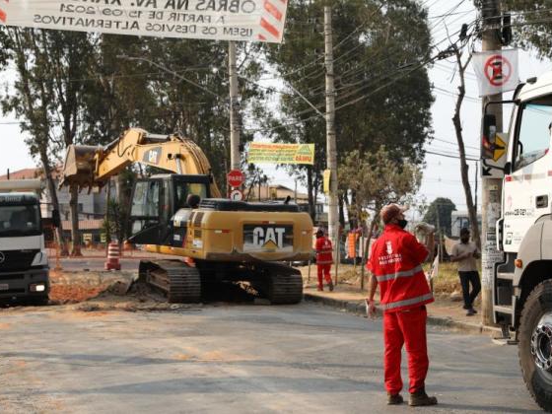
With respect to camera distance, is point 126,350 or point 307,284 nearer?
point 126,350

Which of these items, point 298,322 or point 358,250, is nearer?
point 298,322

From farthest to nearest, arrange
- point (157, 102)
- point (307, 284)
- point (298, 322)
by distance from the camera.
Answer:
point (157, 102) > point (307, 284) > point (298, 322)

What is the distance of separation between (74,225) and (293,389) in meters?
46.1

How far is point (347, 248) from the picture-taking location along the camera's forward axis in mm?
44119

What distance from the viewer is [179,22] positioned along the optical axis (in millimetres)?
17722

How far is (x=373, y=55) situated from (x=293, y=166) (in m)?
13.1

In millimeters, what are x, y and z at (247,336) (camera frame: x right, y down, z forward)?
(-421, 1941, 14696)

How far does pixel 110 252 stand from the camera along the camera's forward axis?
114 ft

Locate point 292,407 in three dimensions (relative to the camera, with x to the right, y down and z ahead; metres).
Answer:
(0.15, 1.81, 8.85)

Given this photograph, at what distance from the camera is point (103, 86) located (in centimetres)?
5527

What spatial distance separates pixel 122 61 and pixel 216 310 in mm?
36448

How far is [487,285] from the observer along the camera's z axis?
15884 mm

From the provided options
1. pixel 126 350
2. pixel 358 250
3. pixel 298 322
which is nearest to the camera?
pixel 126 350

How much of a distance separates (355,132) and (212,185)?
121 ft

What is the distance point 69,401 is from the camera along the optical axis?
947 cm

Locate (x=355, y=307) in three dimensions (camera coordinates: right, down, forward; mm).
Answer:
(1693, 2134, 20934)

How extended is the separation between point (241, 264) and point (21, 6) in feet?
26.3

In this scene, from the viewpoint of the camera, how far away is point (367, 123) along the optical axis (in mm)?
58083

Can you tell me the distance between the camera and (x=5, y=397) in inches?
389

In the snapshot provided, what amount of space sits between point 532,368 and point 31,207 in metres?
15.0

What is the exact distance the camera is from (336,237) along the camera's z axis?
3014 cm
